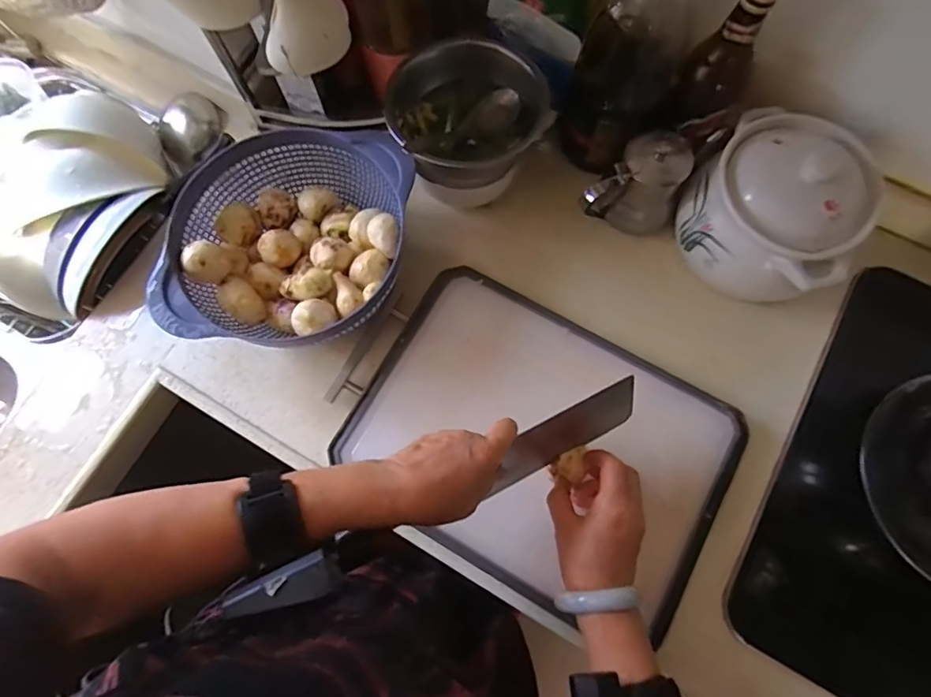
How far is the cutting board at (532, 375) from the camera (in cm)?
53.1
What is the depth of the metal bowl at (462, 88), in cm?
55.1
